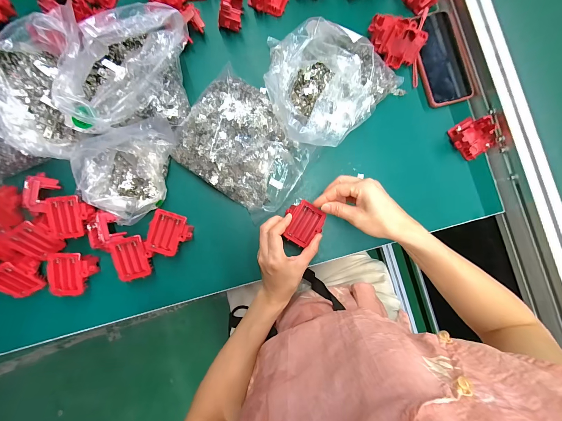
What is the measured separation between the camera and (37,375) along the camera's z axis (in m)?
1.121

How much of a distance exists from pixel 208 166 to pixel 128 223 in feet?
0.494

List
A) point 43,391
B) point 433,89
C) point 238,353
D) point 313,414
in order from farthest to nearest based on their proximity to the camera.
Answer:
point 43,391, point 433,89, point 238,353, point 313,414

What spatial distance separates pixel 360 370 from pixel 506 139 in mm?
434

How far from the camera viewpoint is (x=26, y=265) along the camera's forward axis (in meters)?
0.394

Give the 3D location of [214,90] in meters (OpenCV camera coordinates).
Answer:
(-0.108, -0.196, 0.411)

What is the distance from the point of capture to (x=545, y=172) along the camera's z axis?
1.287 feet

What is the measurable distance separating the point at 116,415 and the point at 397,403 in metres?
1.485

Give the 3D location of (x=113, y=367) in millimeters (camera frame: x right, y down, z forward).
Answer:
(-762, 717, 1146)

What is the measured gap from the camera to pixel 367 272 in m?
0.540

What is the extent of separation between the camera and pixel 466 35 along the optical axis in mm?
429

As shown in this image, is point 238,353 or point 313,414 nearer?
point 313,414

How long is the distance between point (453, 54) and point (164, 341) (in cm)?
143.4

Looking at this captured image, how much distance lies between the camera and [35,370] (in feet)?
3.664

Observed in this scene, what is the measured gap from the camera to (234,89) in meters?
0.406

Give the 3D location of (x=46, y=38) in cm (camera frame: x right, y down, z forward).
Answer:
(-33.6, -24.7, 36.0)

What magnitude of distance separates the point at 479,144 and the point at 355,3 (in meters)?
0.337

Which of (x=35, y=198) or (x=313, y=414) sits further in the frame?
(x=35, y=198)

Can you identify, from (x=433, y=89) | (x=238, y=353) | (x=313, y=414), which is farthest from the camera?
(x=433, y=89)

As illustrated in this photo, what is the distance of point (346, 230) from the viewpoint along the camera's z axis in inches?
17.35

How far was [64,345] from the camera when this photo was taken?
3.666 feet

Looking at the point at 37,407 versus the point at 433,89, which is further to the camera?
the point at 37,407

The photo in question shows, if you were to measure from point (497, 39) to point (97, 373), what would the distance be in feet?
5.668
